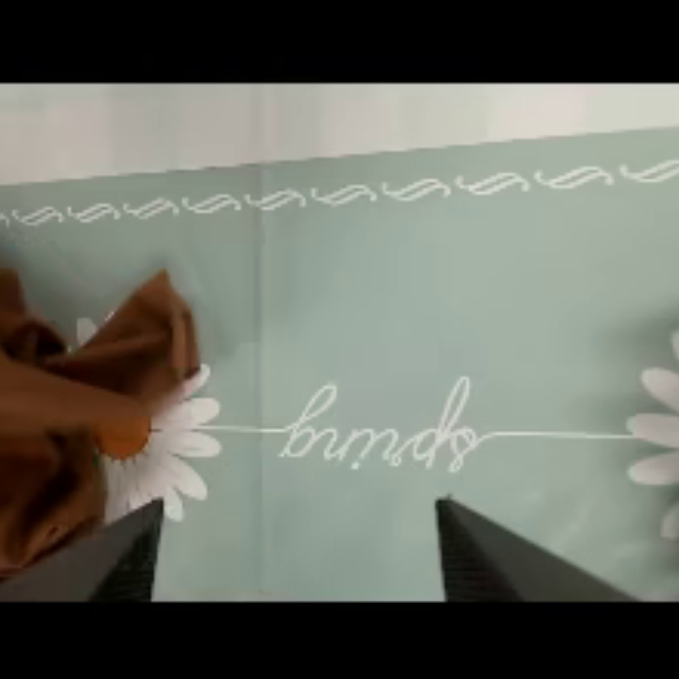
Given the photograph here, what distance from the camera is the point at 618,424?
0.32m

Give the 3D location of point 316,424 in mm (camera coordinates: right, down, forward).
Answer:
(-12, 43, 358)

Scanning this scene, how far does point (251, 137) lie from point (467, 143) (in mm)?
110

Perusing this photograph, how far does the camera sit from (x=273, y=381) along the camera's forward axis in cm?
36.5

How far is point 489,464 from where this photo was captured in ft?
1.10

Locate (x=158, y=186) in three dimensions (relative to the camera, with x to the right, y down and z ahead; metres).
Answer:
(-0.098, -0.083, 0.385)

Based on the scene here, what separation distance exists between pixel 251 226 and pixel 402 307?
0.297ft

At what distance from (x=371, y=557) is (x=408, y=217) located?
0.553 feet

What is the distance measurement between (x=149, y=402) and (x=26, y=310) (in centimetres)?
9.6

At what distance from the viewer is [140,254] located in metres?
0.39

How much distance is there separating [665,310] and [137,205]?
26.9 centimetres

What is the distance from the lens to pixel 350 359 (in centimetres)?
35.6

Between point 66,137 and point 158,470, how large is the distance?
0.20m

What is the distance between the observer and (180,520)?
374mm

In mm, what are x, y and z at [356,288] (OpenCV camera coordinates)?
(8, -25, 357)

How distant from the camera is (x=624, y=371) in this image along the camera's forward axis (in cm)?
32.5

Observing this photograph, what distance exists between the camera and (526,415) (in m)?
0.33

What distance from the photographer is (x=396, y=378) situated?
349 mm
